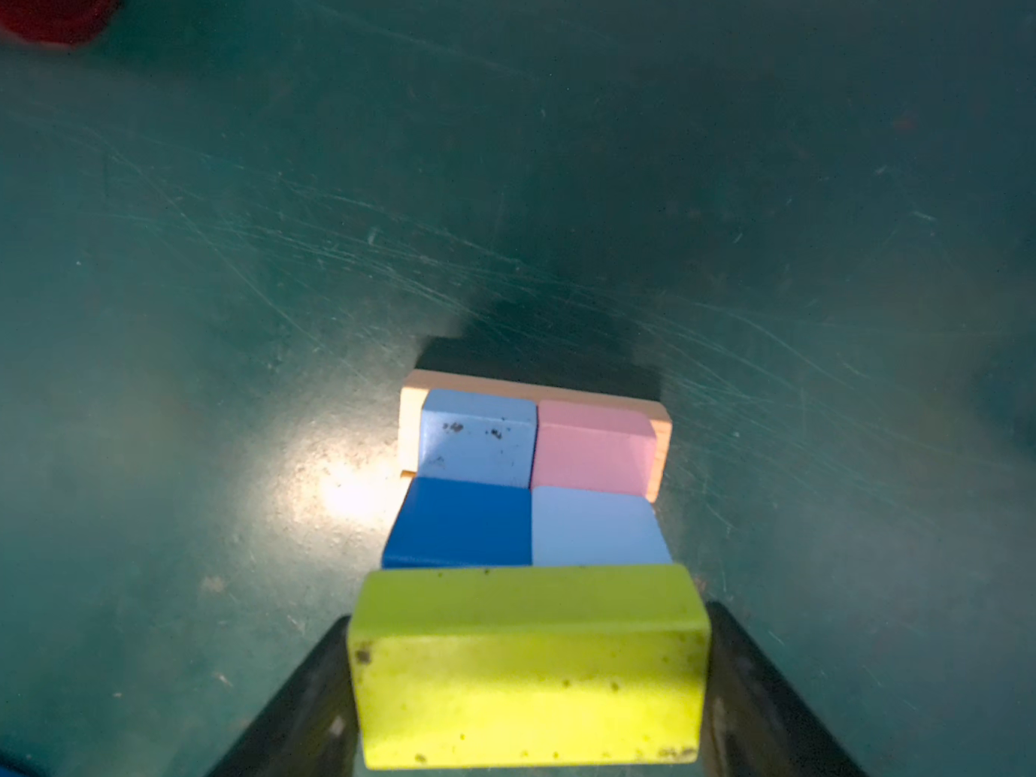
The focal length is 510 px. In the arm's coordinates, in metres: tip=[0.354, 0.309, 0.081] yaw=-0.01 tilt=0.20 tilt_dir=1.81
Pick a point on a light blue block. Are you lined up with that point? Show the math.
Light blue block: at (477, 432)
Where the gripper would land: (508, 638)
Error right in the image ≈ -0.009 m
Error up in the image ≈ 0.022 m
Image right, in the arm's axes = (cos(yaw), sin(yaw)) = (cos(-0.01), sin(-0.01)) = (1.000, -0.010)
Image up, in the arm's axes = (-sin(yaw), cos(yaw)) = (0.010, 1.000)
Move = error right × image right + error up × image up = -0.009 × (1.000, -0.010) + 0.022 × (0.010, 1.000) = (-0.009, 0.022) m
Goal = tip + move = (0.354, 0.309) + (-0.009, 0.022) = (0.345, 0.331) m
Distance to move = √((-0.009)² + 0.022²) = 0.024 m
Lined up (within 0.02 m)? 0.024 ≥ 0.02, so no
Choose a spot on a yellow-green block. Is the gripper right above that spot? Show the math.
Yellow-green block: at (512, 666)
Where the gripper would land: (508, 638)
Error right in the image ≈ 0.001 m
Error up in the image ≈ 0.005 m, ignoring height (the point only appears below the landing spot because of the viewpoint)
Image right, in the arm's axes = (cos(yaw), sin(yaw)) = (cos(-0.01), sin(-0.01)) = (1.000, -0.010)
Image up, in the arm's axes = (-sin(yaw), cos(yaw)) = (0.010, 1.000)
Move = error right × image right + error up × image up = 0.001 × (1.000, -0.010) + 0.005 × (0.010, 1.000) = (0.001, 0.005) m
Goal = tip + move = (0.354, 0.309) + (0.001, 0.005) = (0.355, 0.314) m
Distance to move = √(0.001² + 0.005²) = 0.005 m
Lined up (within 0.02 m)? 0.005 < 0.02, so yes
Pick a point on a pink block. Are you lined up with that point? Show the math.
Pink block: at (592, 441)
Where the gripper would land: (508, 638)
Error right in the image ≈ 0.019 m
Error up in the image ≈ 0.020 m
Image right, in the arm's axes = (cos(yaw), sin(yaw)) = (cos(-0.01), sin(-0.01)) = (1.000, -0.010)
Image up, in the arm's axes = (-sin(yaw), cos(yaw)) = (0.010, 1.000)
Move = error right × image right + error up × image up = 0.019 × (1.000, -0.010) + 0.020 × (0.010, 1.000) = (0.019, 0.020) m
Goal = tip + move = (0.354, 0.309) + (0.019, 0.020) = (0.373, 0.329) m
Distance to move = √(0.019² + 0.020²) = 0.028 m
Lined up (within 0.02 m)? 0.028 ≥ 0.02, so no
